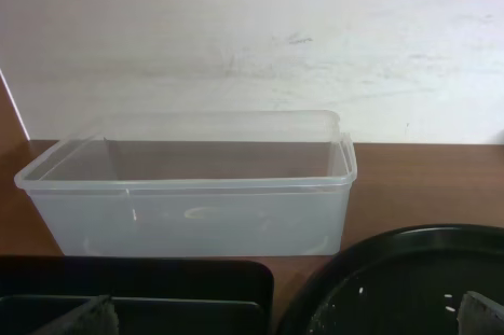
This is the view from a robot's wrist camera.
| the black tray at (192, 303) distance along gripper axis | 0.161 m |
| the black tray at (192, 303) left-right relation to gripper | left |
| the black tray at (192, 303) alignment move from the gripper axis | left: 0.085 m / down: 0.153 m |
